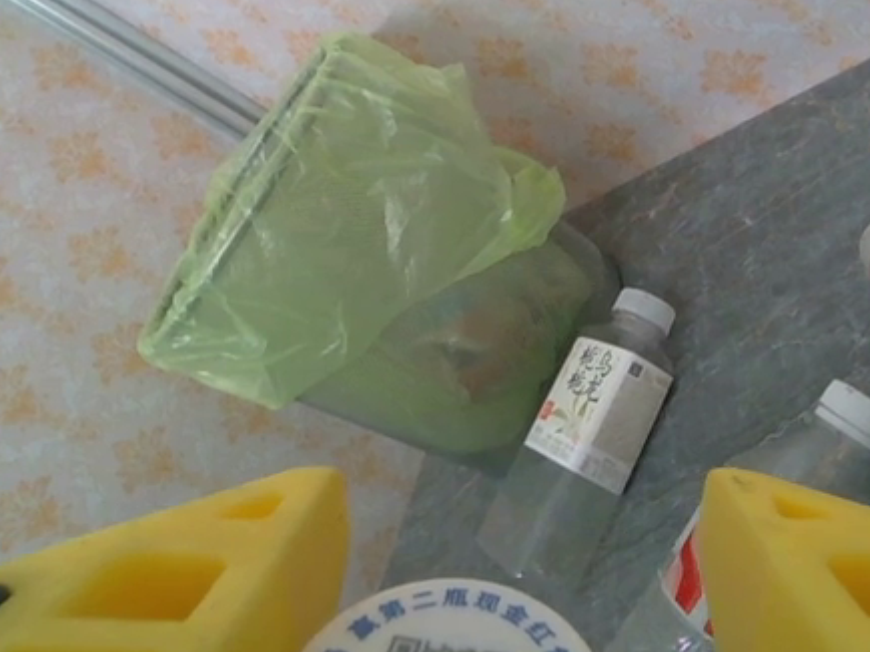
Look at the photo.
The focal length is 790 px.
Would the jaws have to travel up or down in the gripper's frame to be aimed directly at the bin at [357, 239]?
Down.
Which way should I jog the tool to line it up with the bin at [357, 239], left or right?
Left.
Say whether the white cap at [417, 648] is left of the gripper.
Yep.
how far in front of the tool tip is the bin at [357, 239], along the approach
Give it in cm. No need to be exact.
About 35 centimeters.
